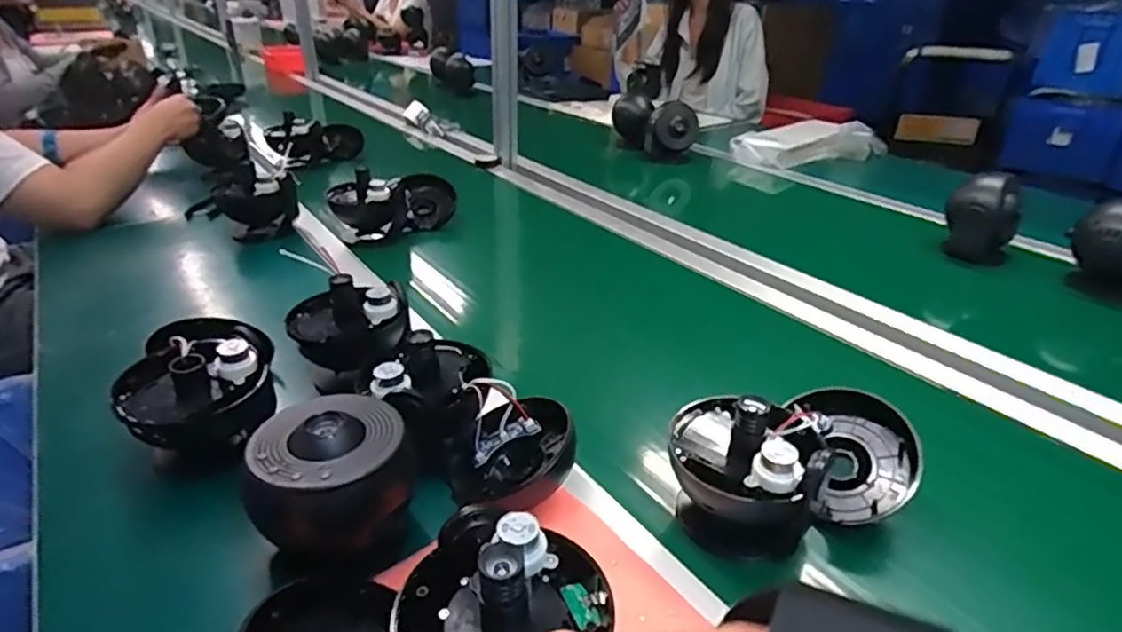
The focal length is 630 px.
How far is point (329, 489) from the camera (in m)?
0.407
